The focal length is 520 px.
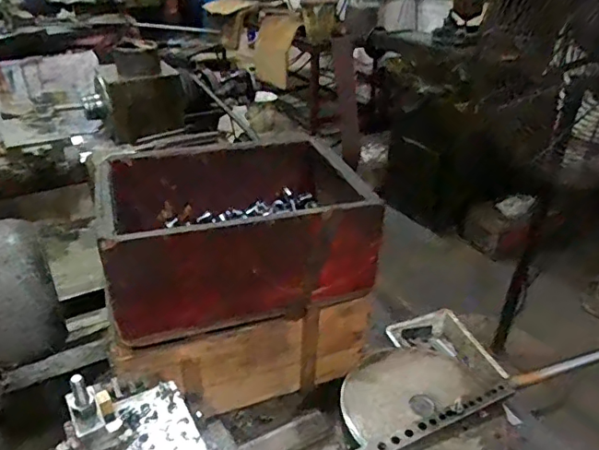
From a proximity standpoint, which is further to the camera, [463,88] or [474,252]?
[474,252]

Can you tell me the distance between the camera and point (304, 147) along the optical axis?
32.44 inches

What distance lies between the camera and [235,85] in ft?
4.787

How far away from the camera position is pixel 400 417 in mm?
585

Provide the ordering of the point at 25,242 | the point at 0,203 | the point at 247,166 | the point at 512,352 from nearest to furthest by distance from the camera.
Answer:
the point at 25,242 → the point at 247,166 → the point at 0,203 → the point at 512,352

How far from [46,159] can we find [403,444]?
0.994 m

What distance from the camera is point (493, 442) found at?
569mm

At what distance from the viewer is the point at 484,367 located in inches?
31.30

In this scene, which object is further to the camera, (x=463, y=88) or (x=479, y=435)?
(x=463, y=88)

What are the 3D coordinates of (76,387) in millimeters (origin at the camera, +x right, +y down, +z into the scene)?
(-200, 146, 463)

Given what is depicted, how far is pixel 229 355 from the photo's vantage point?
714mm

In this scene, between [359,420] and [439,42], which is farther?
[439,42]

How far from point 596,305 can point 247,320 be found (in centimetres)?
190.5

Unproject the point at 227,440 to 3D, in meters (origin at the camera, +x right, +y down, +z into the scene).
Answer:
(-0.079, 0.235, 0.561)

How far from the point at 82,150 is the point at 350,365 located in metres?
0.877

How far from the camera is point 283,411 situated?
30.04 inches

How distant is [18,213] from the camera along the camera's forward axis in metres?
1.459

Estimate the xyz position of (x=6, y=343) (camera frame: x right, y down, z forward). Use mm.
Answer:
(-355, 144, 626)

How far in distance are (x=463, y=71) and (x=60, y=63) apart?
77.20 inches

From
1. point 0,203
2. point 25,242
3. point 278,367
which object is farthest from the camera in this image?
point 0,203

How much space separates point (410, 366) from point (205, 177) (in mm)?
443

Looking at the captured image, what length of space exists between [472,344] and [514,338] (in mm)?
1326

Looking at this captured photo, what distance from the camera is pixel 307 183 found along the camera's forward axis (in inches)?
33.63
